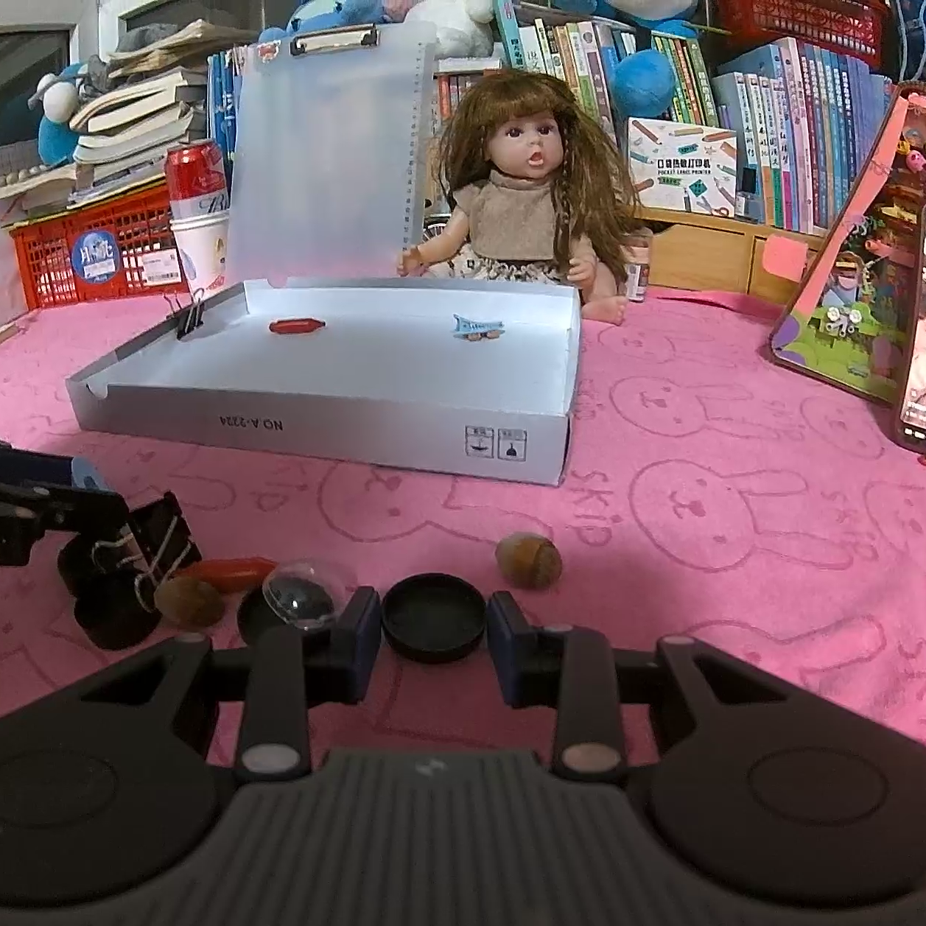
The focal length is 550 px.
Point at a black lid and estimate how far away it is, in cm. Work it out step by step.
Pixel: (432, 616)
Endpoints: (433, 573), (433, 663)
Span in pixels = 663 - 573 = 90 px
Physical span ≈ 2.8 cm
Distance from the camera = focal length * physical span / span in pixels = 550 * 2.8 / 90 = 17.1 cm
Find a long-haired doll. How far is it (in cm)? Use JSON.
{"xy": [539, 188], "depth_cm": 44.0}
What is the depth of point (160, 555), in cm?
18.1
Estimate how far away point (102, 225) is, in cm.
59.4
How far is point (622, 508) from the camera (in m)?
0.23
